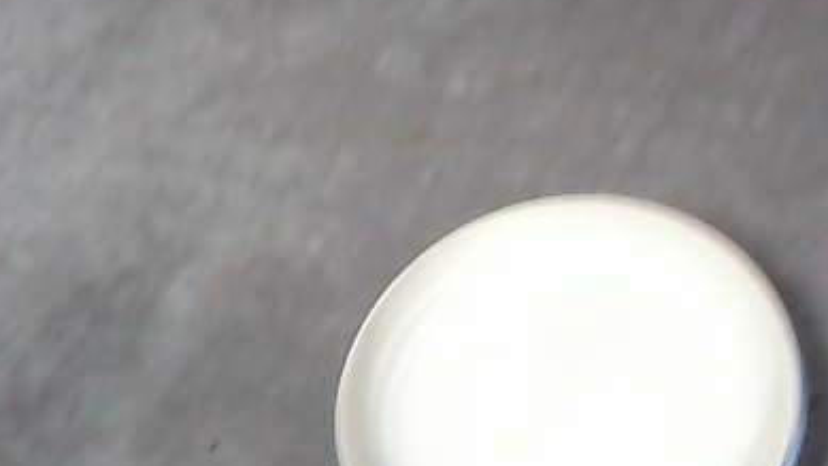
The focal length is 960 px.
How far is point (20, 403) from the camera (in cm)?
58.3
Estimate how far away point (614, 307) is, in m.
0.461
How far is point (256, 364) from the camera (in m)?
0.529
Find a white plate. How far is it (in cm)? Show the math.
Position in the image: (569, 403)
Edges: (337, 408), (803, 408)
Size in pixels = 803 − 337 = 466 px
Actual size ≈ 21.0 cm
Distance from the camera = focal length × actual size / size in pixels = 960 × 21.0 / 466 = 43.3 cm
